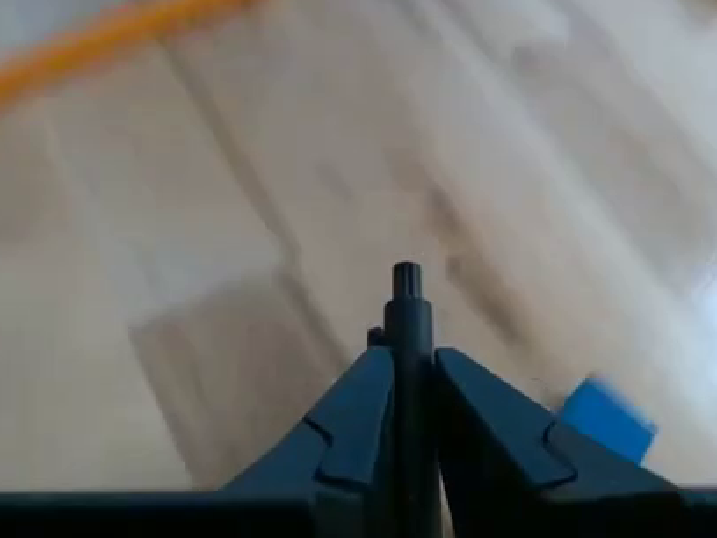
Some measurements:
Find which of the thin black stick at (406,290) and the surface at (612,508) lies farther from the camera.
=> the thin black stick at (406,290)
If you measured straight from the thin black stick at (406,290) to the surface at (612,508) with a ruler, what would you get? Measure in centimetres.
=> 7.5 cm
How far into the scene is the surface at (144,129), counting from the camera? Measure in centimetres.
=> 14.4 cm
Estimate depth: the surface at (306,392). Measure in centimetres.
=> 12.2 cm
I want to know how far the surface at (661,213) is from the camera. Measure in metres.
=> 0.171 m
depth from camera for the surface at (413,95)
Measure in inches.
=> 6.7 in
